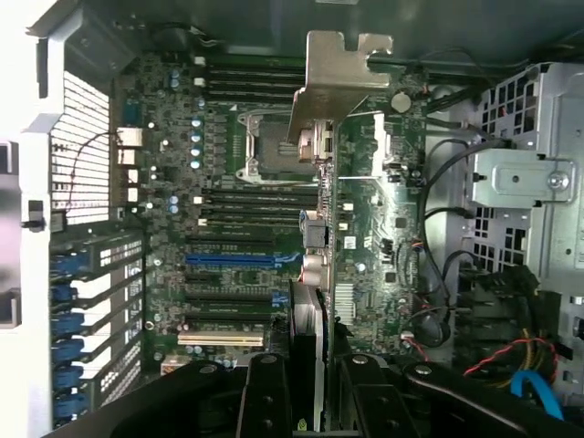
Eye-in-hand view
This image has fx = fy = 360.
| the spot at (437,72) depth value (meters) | 0.376 |
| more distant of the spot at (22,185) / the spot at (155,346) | spot at (155,346) |
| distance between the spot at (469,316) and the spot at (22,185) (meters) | 0.356 |
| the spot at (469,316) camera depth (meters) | 0.322 |
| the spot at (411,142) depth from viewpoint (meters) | 0.372 |
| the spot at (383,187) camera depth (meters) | 0.373 |
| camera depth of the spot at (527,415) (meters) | 0.080 |
